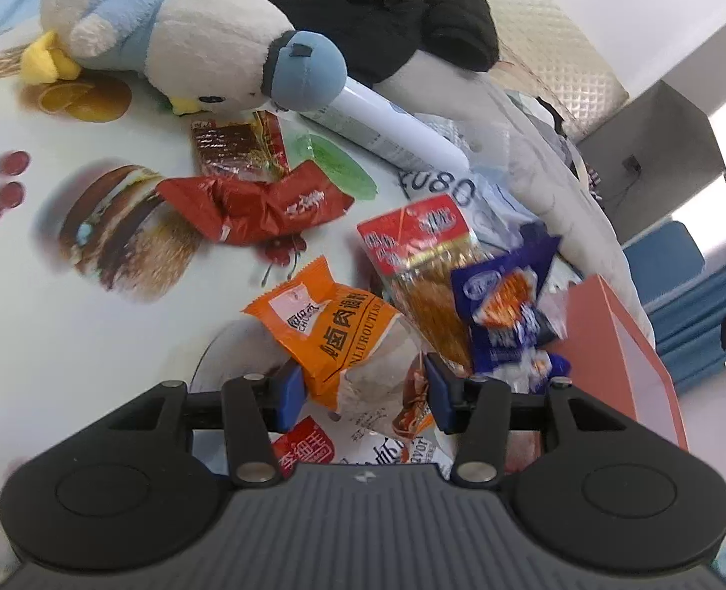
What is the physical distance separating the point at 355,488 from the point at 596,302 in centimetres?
35.5

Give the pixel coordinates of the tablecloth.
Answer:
[42,311]

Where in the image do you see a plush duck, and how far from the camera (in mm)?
[168, 45], 180 mm

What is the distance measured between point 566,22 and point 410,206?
1.73 metres

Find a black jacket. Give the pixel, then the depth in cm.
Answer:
(407, 15), 45.4 cm

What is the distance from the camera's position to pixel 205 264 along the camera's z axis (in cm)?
21.1

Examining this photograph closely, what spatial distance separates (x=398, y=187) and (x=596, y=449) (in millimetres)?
359

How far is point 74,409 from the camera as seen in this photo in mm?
125

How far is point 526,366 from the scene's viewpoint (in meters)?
0.29

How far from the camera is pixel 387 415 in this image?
0.475ft

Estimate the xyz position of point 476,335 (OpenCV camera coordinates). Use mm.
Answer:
(90, 32, 287)

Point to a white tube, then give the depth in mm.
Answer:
(392,128), 353 mm

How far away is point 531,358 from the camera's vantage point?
296 mm

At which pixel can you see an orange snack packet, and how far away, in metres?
(337, 330), 0.157 metres

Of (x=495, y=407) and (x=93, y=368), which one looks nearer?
(x=495, y=407)

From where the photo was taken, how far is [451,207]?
1.054ft

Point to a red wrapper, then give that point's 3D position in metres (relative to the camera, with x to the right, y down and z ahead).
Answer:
(256, 204), at (-0.068, -0.057, 0.228)

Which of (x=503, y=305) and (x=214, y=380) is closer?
(x=214, y=380)

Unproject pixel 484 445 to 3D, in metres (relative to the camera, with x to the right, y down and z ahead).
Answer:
(0.025, 0.032, 0.071)

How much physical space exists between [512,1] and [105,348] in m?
1.86

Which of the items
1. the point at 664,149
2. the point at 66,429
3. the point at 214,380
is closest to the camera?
the point at 66,429

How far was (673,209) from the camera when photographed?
1356mm

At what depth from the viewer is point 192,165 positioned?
0.24m
